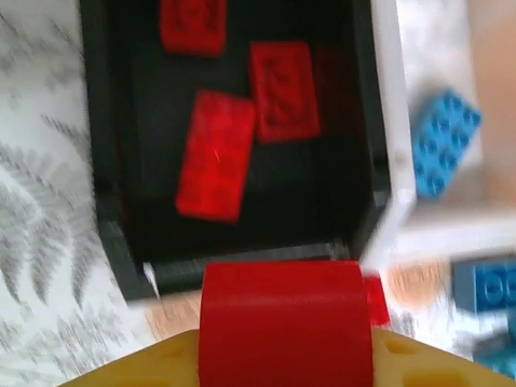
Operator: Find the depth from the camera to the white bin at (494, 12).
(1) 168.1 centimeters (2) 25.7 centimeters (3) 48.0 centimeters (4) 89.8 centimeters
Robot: 2
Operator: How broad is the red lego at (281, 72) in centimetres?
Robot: 3.3 centimeters
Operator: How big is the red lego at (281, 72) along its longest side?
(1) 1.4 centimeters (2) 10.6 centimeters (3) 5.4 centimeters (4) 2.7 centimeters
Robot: 3
